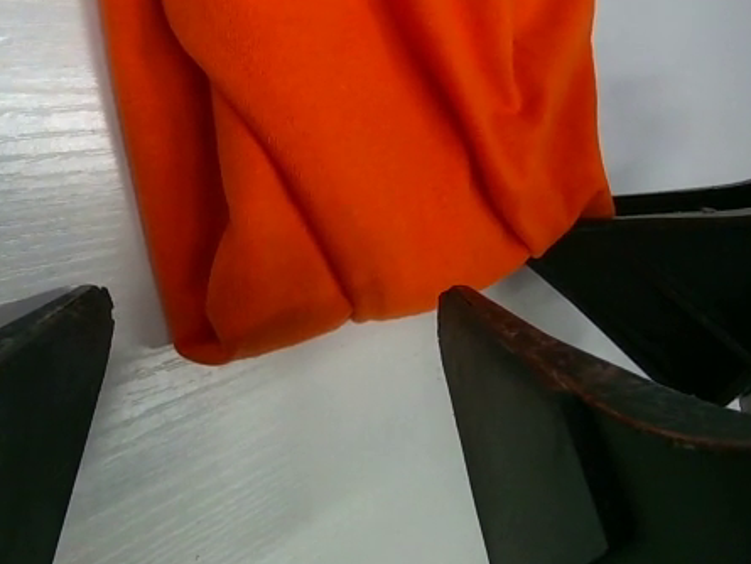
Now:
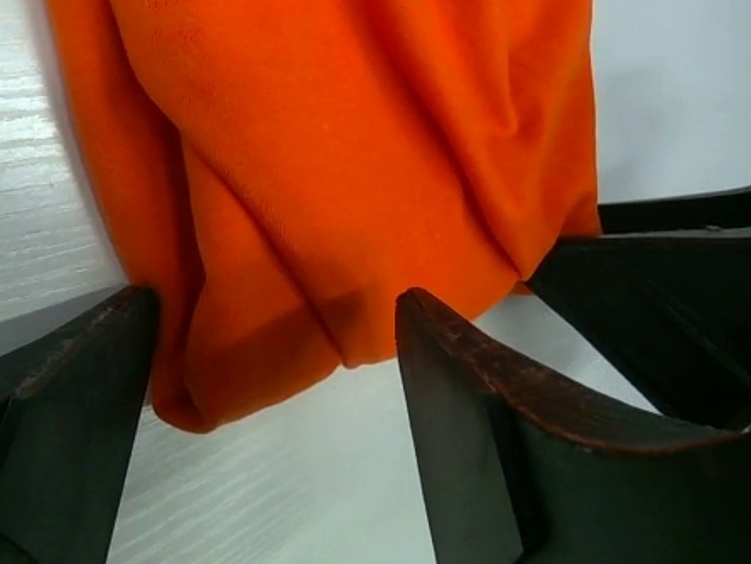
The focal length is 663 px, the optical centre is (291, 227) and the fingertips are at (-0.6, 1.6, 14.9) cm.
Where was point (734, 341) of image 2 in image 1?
[724, 313]
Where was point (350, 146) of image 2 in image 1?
[364, 107]
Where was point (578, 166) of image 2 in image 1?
[581, 146]
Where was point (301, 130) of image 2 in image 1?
[320, 87]
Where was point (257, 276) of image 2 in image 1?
[277, 218]
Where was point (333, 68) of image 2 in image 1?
[351, 34]
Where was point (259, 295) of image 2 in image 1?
[279, 237]
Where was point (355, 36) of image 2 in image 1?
[371, 8]
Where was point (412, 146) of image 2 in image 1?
[422, 114]
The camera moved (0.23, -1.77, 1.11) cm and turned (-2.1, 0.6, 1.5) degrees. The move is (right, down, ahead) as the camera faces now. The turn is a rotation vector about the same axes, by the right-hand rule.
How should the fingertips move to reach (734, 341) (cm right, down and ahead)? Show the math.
In image 1: (724, 313)
Lens distortion: small
Corrected for the turn = (724, 313) rotated by (2.1, -0.6, -1.5) degrees = (714, 277)
Disparity in y = 277 − 341 = -64 px
Pixels from centre = 277 − 227 = 50 px
Depth = (focal length × move down − pixels from centre × move ahead) ÷ disparity = (663 × (-1.77) − 50 × 1.11) ÷ (-64) = (-1173.51 − 55.5) ÷ (-64) = -1229.01 ÷ (-64) = 19.2 cm
Right of the camera ≈ 13.0 cm
Down from the camera ≈ 3.4 cm
Offset = (right, down, depth) − fingertips = (13.0, 3.4, 19.2) − (-0.6, 1.6, 14.9) = (13.6, 1.8, 4.3) cm
Would the fingertips close on that exact spot? no
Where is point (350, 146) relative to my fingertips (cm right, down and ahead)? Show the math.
In image 1: (364, 107)
Lens distortion: small
Corrected for the turn = (364, 107) rotated by (2.1, -0.6, -1.5) degrees = (354, 80)
Disparity in y = 80 − 146 = -66 px
Pixels from centre = 80 − 227 = -147 px
Depth = (focal length × move down − pixels from centre × move ahead) ÷ disparity = (663 × (-1.77) − (-147) × 1.11) ÷ (-66) = (-1173.51 − (-163.17)) ÷ (-66) = -1010.34 ÷ (-66) = 15.3 cm
Right of the camera = (x − centre x) × depth ÷ focal length = (350 − 291) × 15.3 ÷ 663 = 1.4 cm
Down from the camera = (y − centre y) × depth ÷ focal length = (146 − 227) × 15.3 ÷ 663 = -1.9 cm
Offset = (right, down, depth) − fingertips = (1.4, -1.9, 15.3) − (-0.6, 1.6, 14.9) = (2.0, -3.5, 0.4) cm
Would the fingertips close on that exact spot? no
